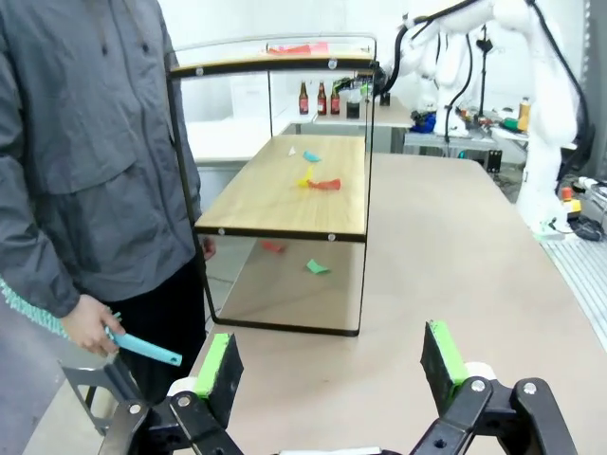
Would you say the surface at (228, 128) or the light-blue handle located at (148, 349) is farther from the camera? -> The surface at (228, 128).
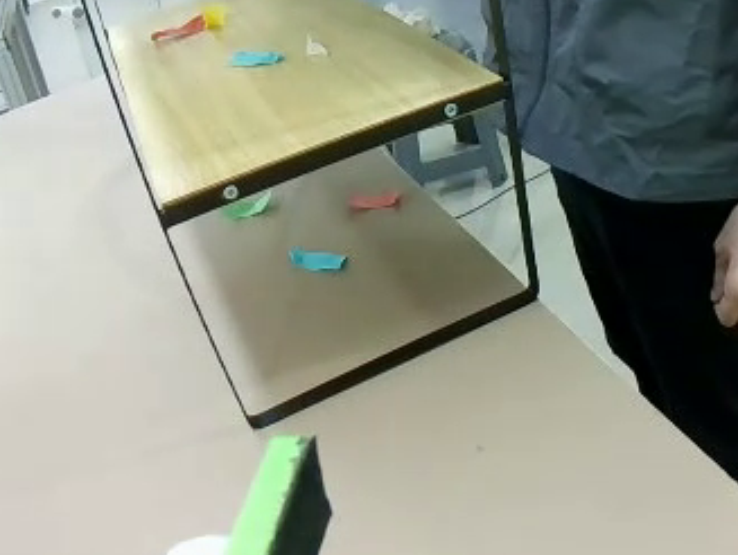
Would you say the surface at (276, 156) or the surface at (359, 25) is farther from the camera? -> The surface at (359, 25).
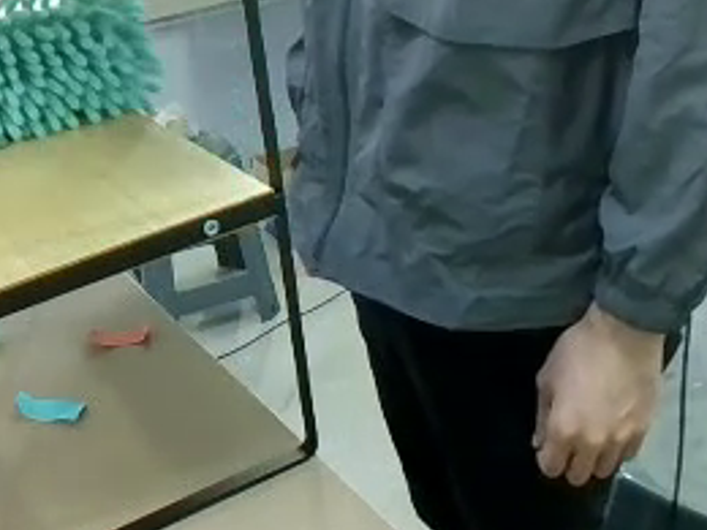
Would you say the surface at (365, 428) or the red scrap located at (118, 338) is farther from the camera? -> The surface at (365, 428).
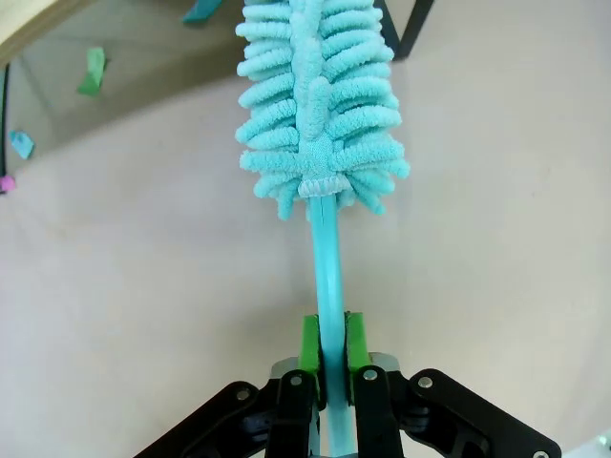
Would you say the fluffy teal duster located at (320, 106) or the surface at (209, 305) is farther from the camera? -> The surface at (209, 305).
